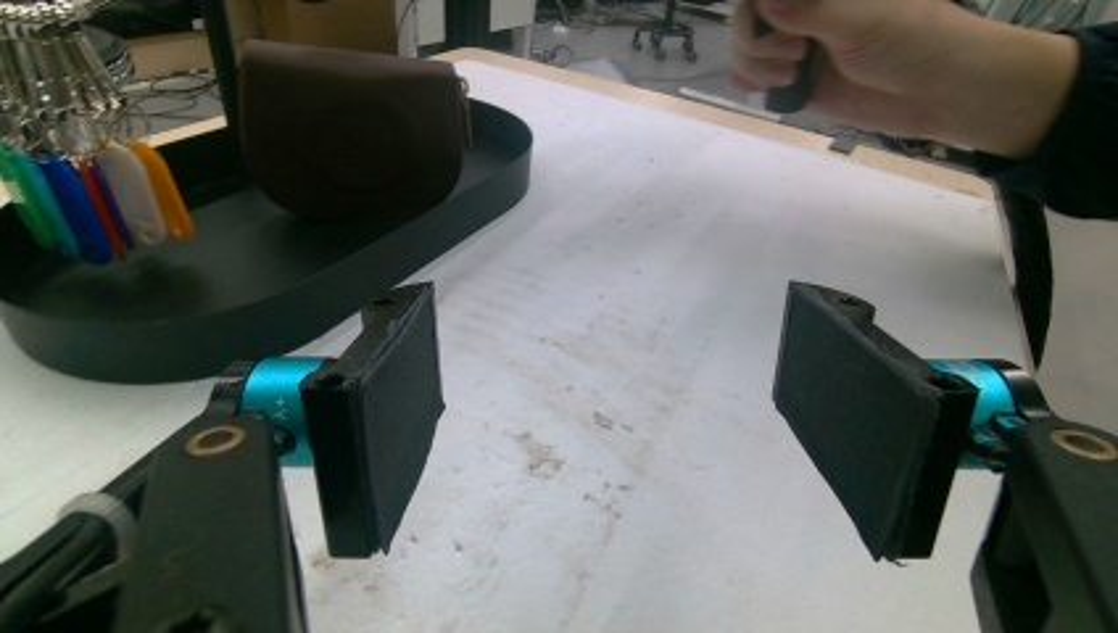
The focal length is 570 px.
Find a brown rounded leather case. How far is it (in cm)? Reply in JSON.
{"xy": [352, 112], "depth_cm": 28.0}
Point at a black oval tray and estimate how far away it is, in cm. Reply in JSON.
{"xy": [148, 301], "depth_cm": 25.2}
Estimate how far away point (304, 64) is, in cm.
26.8
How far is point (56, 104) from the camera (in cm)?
21.5
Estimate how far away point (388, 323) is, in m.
0.09
